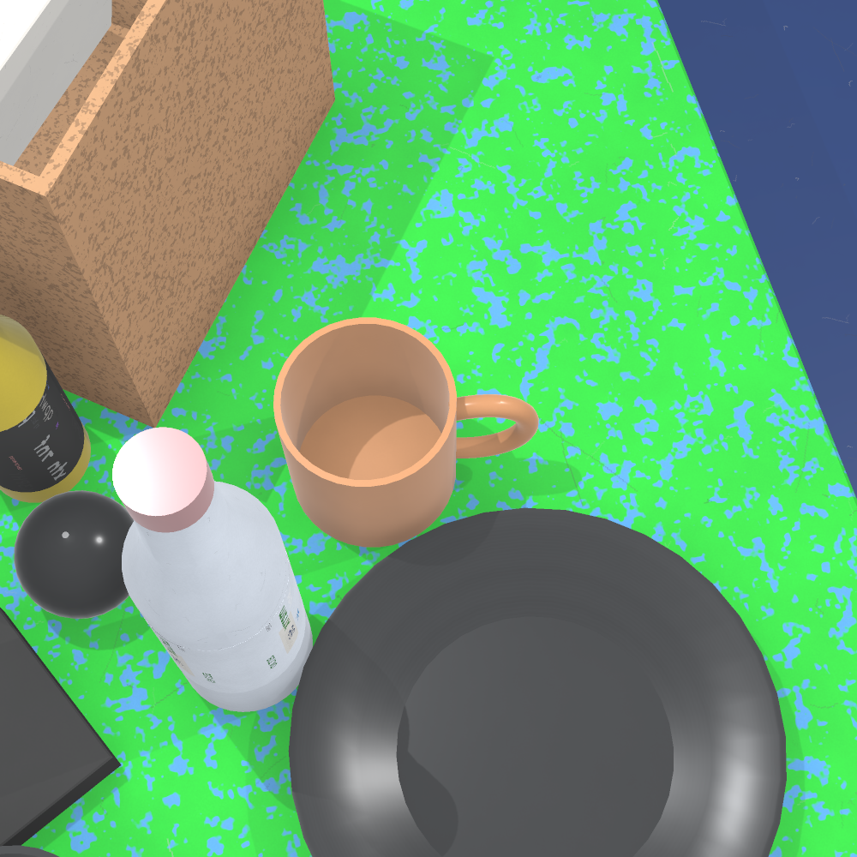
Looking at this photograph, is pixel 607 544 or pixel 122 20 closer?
pixel 607 544

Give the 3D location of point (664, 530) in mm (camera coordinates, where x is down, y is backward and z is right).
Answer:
(47, -737, 109)

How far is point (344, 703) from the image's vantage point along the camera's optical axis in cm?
69.5

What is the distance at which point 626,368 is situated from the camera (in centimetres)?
76.7

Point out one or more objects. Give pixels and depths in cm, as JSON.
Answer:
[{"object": "mug", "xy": [380, 428], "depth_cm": 75.3}, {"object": "ball", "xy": [74, 554], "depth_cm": 67.9}]

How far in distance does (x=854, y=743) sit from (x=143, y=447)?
0.36m

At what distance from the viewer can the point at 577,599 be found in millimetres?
718

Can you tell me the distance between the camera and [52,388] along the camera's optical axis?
0.68 m

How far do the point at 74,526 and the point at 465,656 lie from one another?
0.18 meters

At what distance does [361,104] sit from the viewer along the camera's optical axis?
2.703ft

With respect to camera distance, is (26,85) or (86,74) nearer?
(26,85)

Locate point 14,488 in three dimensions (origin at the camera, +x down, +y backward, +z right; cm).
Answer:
(2.8, -72.9, -19.0)

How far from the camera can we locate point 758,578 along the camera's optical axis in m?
0.73

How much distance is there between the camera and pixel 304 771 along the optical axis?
2.224 ft

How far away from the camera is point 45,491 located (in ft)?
2.41

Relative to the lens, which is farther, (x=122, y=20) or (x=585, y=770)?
(x=122, y=20)

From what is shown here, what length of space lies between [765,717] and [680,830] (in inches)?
2.39

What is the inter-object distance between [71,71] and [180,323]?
0.417ft
